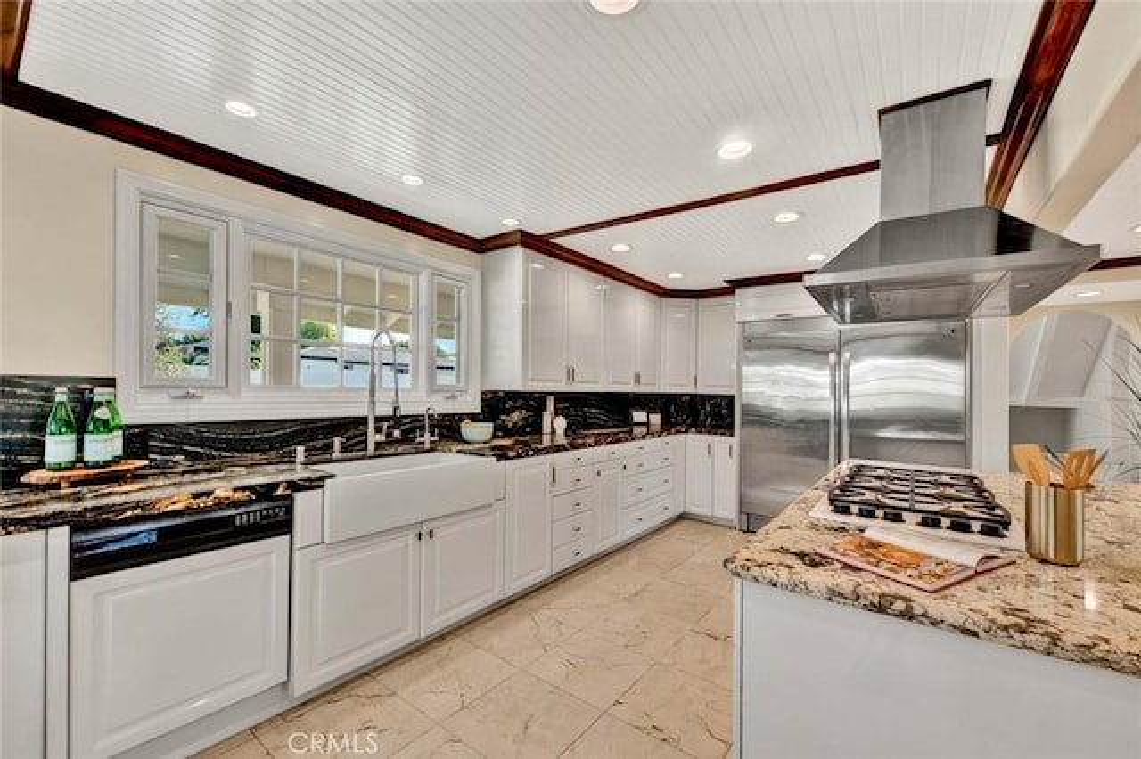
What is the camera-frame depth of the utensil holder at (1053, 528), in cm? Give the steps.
Opposite edges: (1053, 482), (1054, 564)
True size across the view: about 18.7 cm
Apparent size = sqrt((1054 - 1053)^2 + (564 - 482)^2) = 82 px
Focal length: about 490 px
Depth = focal length * true size / apparent size = 490 * 18.7 / 82 = 111.7 cm
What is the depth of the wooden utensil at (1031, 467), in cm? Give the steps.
Opposite edges: (1023, 443), (1041, 486)
True size across the view: about 10.8 cm
Apparent size = sqrt((1041 - 1023)^2 + (486 - 443)^2) = 47 px
Depth = focal length * true size / apparent size = 490 * 10.8 / 47 = 112.6 cm
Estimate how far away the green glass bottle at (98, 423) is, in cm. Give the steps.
Opposite edges: (98, 388), (98, 466)
True size across the view: about 30.0 cm
Apparent size = 466 - 388 = 78 px
Depth = focal length * true size / apparent size = 490 * 30.0 / 78 = 188.5 cm
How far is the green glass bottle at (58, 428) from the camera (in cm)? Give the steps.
Opposite edges: (60, 386), (60, 470)
True size across the view: about 30.6 cm
Apparent size = 470 - 386 = 84 px
Depth = focal length * true size / apparent size = 490 * 30.6 / 84 = 178.5 cm
